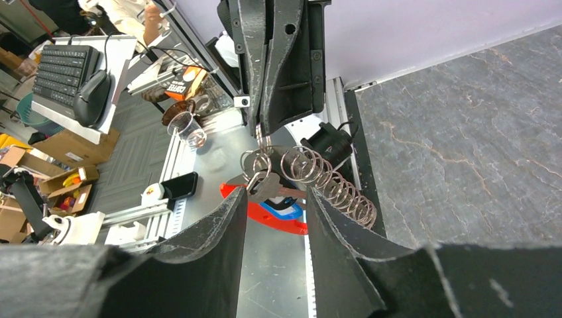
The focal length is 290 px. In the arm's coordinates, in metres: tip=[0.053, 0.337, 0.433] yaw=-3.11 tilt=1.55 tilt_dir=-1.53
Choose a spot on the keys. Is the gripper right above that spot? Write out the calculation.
Keys: pixel (262, 184)
Spot straight below the gripper: (382, 316)
Error right in the picture ~ -0.015 m
Error up in the picture ~ 0.018 m
Picture right, in the arm's axes = (cos(yaw), sin(yaw)) = (cos(-3.11), sin(-3.11)) = (-1.000, -0.032)
Picture up, in the arm's axes = (-sin(yaw), cos(yaw)) = (0.032, -1.000)
Move = error right * picture right + error up * picture up = -0.015 * (-1.000, -0.032) + 0.018 * (0.032, -1.000) = (0.016, -0.018) m
New position = tip + move = (0.053, 0.337) + (0.016, -0.018) = (0.069, 0.319) m
Distance to move = sqrt(0.016**2 + (-0.018)**2) = 0.024 m
Lined up (within 0.02 m)? 0.024 >= 0.02, so no
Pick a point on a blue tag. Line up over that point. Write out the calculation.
Blue tag: pixel (286, 212)
Spot straight below the gripper: (382, 316)
Error right in the picture ~ -0.018 m
Error up in the picture ~ 0.023 m
Picture right, in the arm's axes = (cos(yaw), sin(yaw)) = (cos(-3.11), sin(-3.11)) = (-1.000, -0.032)
Picture up, in the arm's axes = (-sin(yaw), cos(yaw)) = (0.032, -1.000)
Move = error right * picture right + error up * picture up = -0.018 * (-1.000, -0.032) + 0.023 * (0.032, -1.000) = (0.019, -0.022) m
New position = tip + move = (0.053, 0.337) + (0.019, -0.022) = (0.072, 0.315) m
Distance to move = sqrt(0.019**2 + (-0.022)**2) = 0.029 m
Lined up before the move (within 0.02 m)? 0.029 >= 0.02, so no
